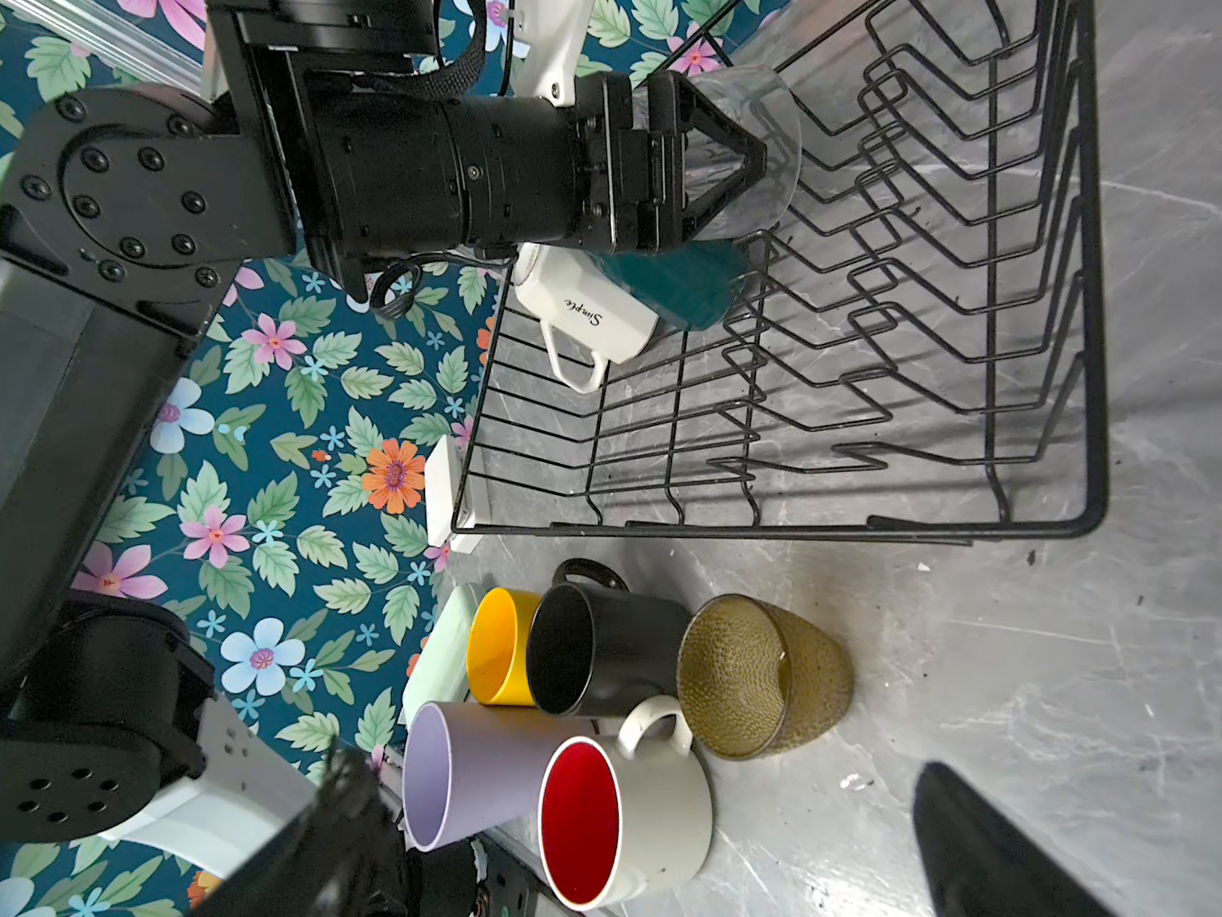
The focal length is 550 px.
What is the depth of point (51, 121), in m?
0.162
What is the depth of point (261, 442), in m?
0.722
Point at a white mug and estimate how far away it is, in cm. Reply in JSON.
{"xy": [625, 791], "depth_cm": 30.7}
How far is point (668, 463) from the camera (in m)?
0.455
